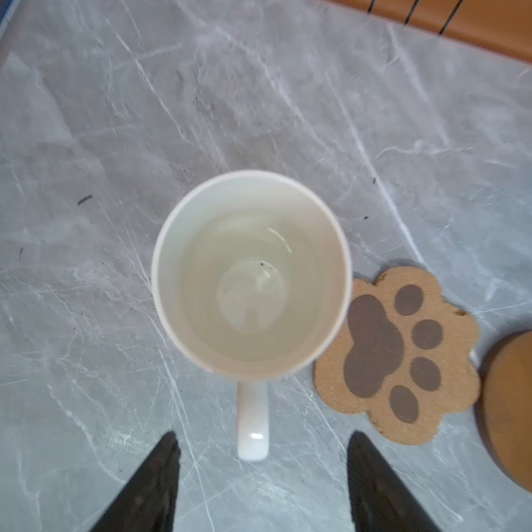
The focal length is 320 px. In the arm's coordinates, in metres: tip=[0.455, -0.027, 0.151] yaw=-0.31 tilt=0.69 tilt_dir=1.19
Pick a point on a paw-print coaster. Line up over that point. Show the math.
Paw-print coaster: at (398, 354)
Going straight down, the gripper lands at: (256, 424)
Error right in the image: about 0.106 m
Error up in the image: about 0.022 m
Image right, in the arm's axes = (cos(yaw), sin(yaw)) = (cos(-0.31), sin(-0.31)) = (0.952, -0.305)
Image up, in the arm's axes = (-sin(yaw), cos(yaw)) = (0.305, 0.952)
Move = error right * image right + error up * image up = 0.106 * (0.952, -0.305) + 0.022 * (0.305, 0.952) = (0.108, -0.011) m
New position = tip + move = (0.455, -0.027) + (0.108, -0.011) = (0.563, -0.038) m
Distance to move = sqrt(0.108^2 + (-0.011)^2) = 0.109 m
Lined up to begin with (within 0.02 m)? 0.109 >= 0.02, so no
